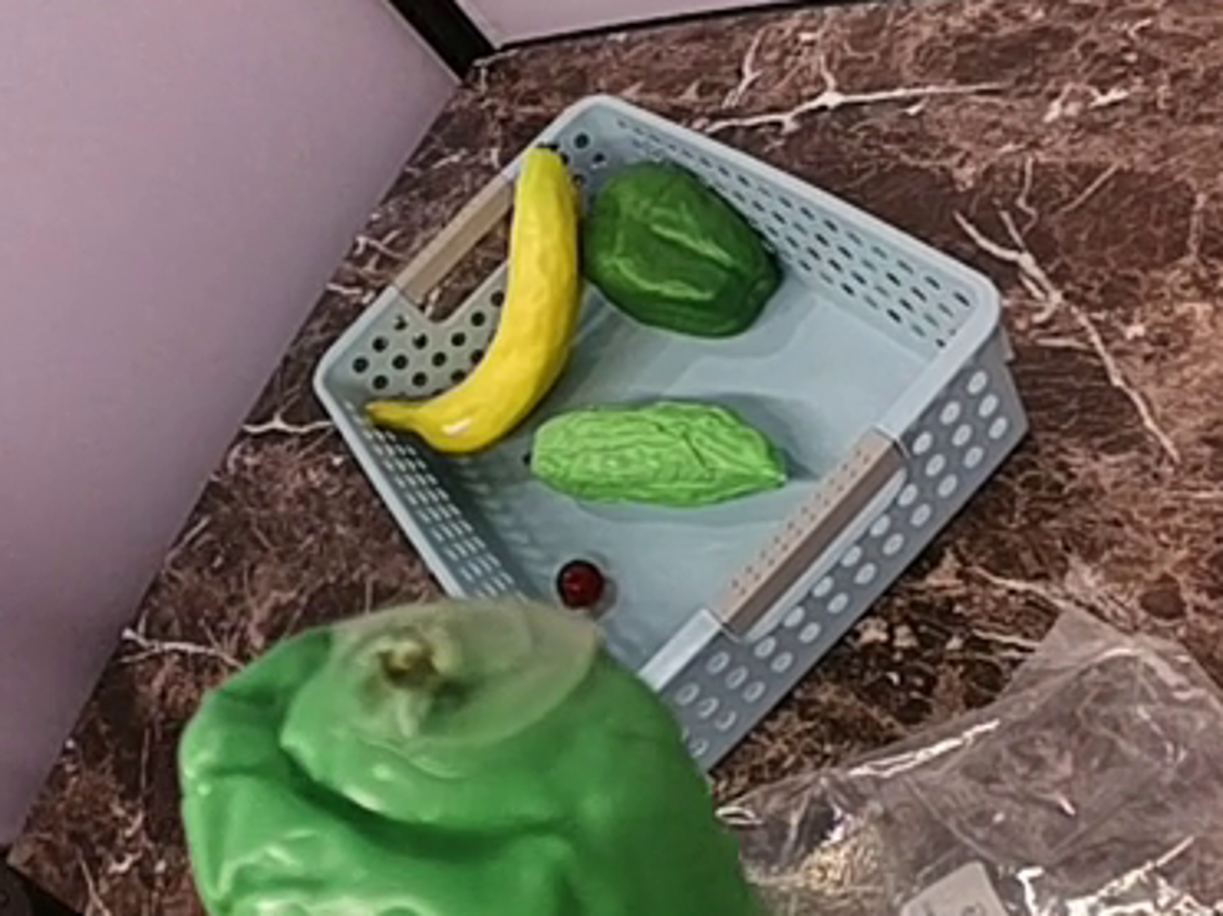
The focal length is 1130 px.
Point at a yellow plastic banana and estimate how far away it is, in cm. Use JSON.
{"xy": [512, 308], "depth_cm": 51.6}
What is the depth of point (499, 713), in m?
0.062
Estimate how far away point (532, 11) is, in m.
0.823
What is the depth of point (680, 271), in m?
0.500
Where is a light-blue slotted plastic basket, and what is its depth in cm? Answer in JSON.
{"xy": [871, 495], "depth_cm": 35.3}
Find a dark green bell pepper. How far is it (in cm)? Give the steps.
Position in the image: (680, 248)
Edge pixels: (591, 190), (756, 322)
Size in the image = sqrt((756 - 591)**2 + (322 - 190)**2) = 211 px
True size ~ 10.0 cm
Distance = focal length * true size / size in the image = 1130 * 10.0 / 211 = 53.6 cm
